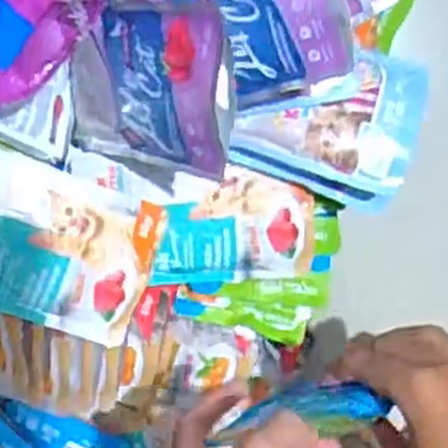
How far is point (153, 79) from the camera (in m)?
0.441
